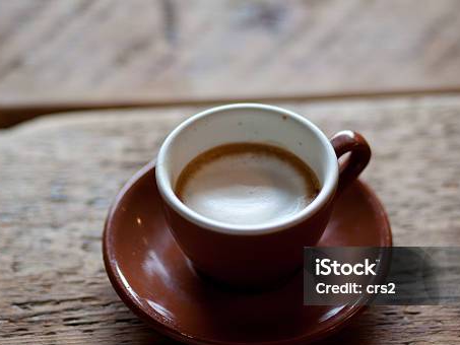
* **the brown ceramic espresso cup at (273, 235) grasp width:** 6.7 centimetres
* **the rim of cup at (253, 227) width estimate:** 6.8 centimetres
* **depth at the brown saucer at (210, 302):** 39.7 centimetres
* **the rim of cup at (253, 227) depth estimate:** 36.9 centimetres
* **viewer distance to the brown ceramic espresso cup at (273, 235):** 37.1 centimetres
